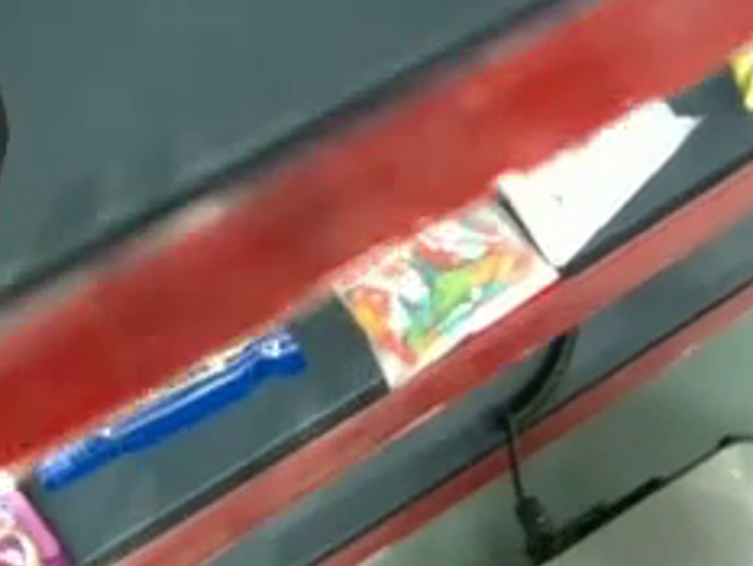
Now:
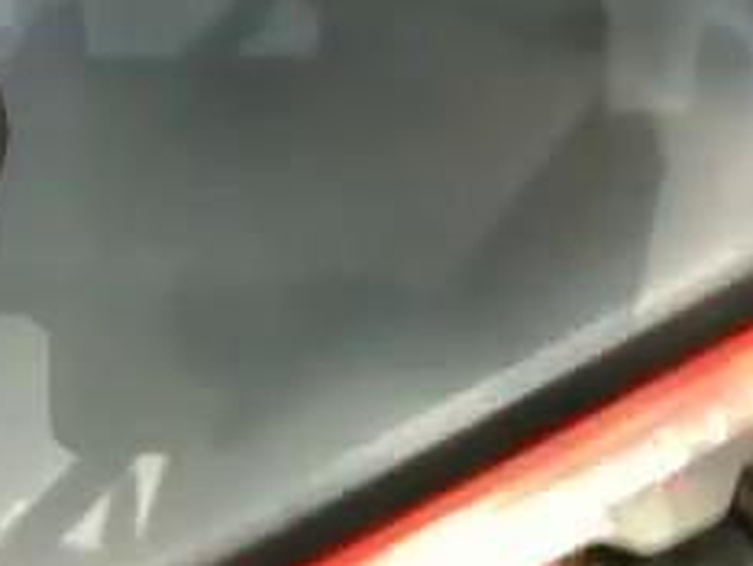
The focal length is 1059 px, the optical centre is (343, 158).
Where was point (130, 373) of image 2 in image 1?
out of view
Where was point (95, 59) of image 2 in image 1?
out of view
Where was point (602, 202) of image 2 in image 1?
out of view
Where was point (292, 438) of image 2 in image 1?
[450, 4]
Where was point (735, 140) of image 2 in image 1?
out of view
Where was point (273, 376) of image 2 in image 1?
out of view
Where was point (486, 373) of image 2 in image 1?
out of view
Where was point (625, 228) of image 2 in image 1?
out of view
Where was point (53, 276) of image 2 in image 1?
out of view
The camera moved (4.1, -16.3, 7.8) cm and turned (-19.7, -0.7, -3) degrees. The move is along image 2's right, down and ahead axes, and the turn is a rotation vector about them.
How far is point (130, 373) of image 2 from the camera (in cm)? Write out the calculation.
Match in image 1: out of view, so can't triangulate
Estimated depth ≈ 15.6 cm
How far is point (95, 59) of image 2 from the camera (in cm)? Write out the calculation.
Match in image 1: out of view, so can't triangulate
Estimated depth ≈ 16.1 cm
